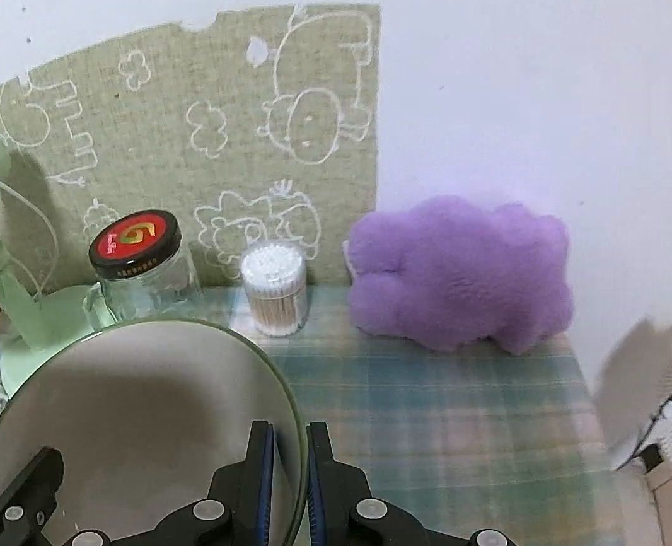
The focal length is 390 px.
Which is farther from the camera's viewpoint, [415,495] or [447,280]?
[447,280]

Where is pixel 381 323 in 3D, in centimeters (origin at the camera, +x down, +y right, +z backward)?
(4.3, 4.0, -33.7)

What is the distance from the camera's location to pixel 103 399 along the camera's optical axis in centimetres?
13.4

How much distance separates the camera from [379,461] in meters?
0.267

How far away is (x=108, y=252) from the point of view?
0.789ft

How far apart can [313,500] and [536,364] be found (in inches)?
12.90

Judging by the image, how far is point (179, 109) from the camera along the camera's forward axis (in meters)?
0.298

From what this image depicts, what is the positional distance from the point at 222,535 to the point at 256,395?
0.060m

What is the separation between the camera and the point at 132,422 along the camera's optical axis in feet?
0.461

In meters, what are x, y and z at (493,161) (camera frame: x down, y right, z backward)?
(-0.107, 0.148, -0.335)

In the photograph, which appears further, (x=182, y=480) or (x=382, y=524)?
(x=182, y=480)

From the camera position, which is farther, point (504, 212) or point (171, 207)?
point (171, 207)

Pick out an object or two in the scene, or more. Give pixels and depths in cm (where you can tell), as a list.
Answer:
- glass mug-jar [144, 276]
- plaid tablecloth [446, 408]: 30.1 cm
- purple plush cushion [465, 282]: 31.2 cm

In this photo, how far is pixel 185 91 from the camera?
0.288 metres

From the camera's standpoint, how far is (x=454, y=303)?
31.8cm

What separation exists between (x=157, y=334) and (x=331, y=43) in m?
0.256

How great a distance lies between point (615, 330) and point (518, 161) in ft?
1.141

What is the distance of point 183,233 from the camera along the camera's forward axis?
0.382 metres
